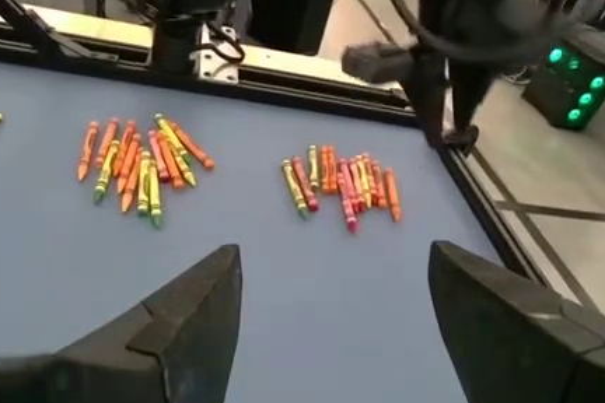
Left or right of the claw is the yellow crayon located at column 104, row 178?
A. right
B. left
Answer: B
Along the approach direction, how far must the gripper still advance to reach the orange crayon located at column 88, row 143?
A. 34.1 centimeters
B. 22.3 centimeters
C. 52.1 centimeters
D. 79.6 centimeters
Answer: A
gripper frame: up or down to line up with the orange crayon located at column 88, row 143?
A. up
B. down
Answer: B
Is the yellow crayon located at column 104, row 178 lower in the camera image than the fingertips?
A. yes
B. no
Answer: B
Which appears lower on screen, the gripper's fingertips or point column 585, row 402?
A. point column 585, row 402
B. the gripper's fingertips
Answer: A
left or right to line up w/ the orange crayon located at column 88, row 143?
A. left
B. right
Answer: A
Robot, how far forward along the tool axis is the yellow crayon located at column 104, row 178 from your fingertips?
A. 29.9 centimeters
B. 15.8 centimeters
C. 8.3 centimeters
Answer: A
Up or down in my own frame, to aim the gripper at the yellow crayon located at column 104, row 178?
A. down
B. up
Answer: A
